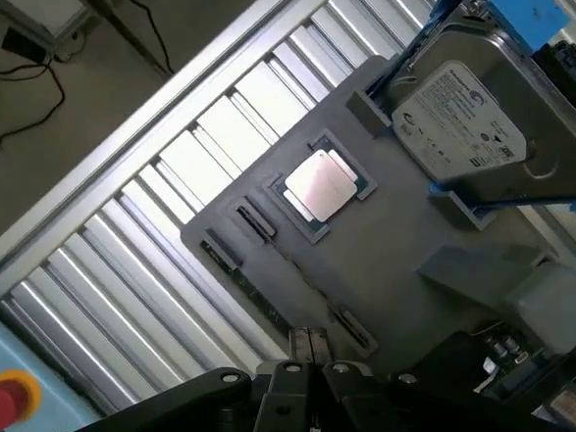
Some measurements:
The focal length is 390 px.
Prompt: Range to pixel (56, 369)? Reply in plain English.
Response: Looks like 29.9 centimetres.

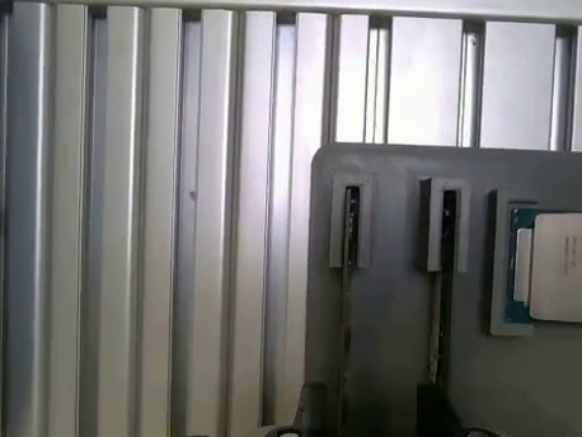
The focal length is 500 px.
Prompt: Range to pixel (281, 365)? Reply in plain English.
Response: Looks like 21.5 centimetres.

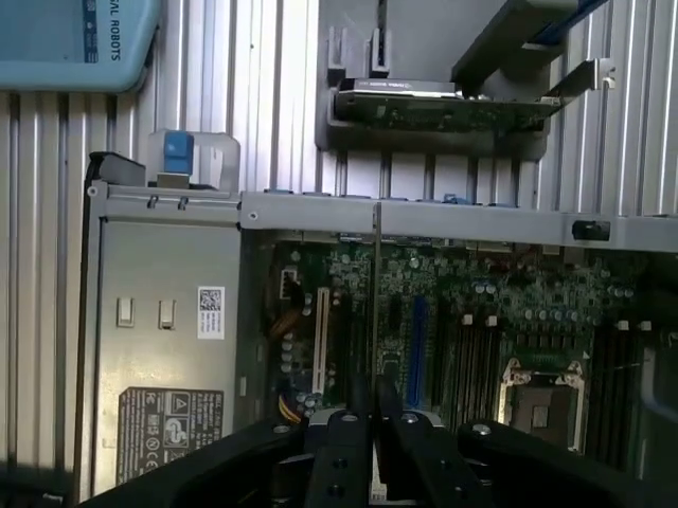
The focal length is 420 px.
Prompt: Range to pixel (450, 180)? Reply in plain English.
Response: Looks like 37.5 centimetres.

